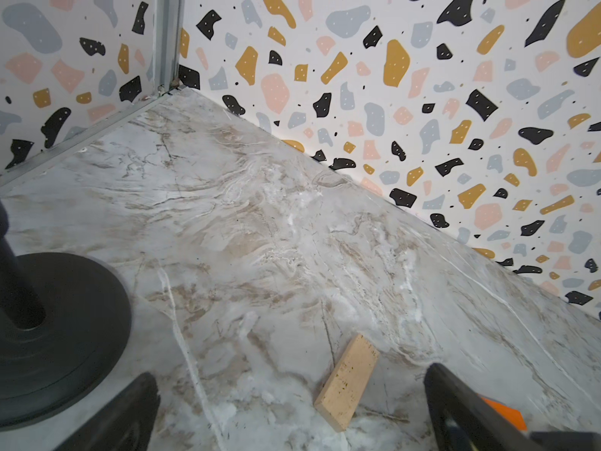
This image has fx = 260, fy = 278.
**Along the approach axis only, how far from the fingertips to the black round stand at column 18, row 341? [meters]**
0.057 meters along the approach axis.

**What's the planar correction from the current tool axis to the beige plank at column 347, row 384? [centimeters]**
It's 6.2 centimeters to the right and 13.4 centimeters down.

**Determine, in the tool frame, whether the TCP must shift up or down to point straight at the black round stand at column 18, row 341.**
Go down.

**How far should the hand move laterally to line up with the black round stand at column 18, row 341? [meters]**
Probably 0.169 meters to the left.

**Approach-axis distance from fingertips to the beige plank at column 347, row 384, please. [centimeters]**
The beige plank at column 347, row 384: 9.4 centimeters.

